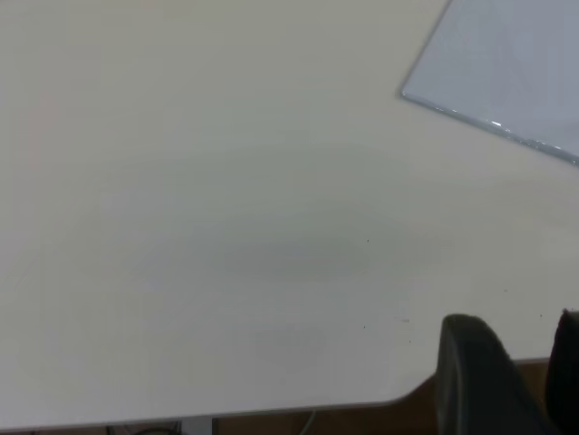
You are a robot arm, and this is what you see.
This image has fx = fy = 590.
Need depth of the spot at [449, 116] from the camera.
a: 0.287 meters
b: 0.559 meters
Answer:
b
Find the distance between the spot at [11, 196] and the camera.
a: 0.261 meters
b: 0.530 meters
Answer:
b
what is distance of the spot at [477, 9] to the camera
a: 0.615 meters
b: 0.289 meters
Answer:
a
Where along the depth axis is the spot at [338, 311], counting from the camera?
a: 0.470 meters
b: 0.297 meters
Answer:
a
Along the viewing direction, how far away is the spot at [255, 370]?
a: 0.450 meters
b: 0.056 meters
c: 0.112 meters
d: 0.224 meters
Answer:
a
